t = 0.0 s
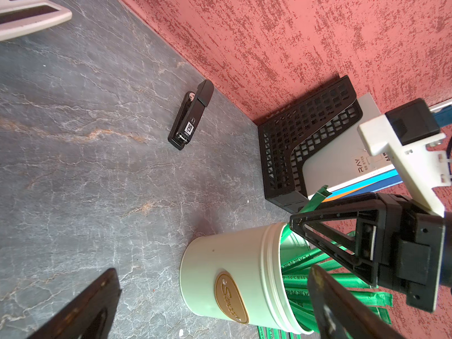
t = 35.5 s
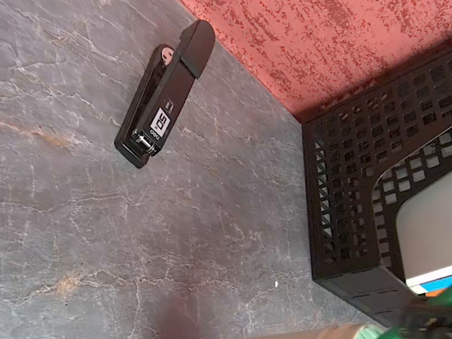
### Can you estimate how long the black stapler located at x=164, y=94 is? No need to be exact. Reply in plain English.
Roughly 15 cm.

